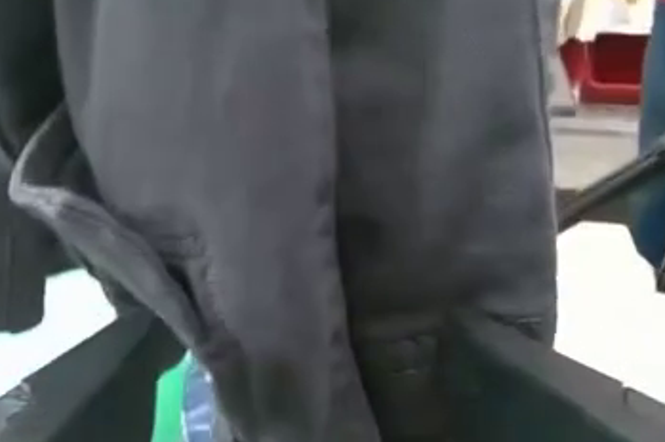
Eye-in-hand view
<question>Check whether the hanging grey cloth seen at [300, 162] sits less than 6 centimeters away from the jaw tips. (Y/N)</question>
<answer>Y.</answer>
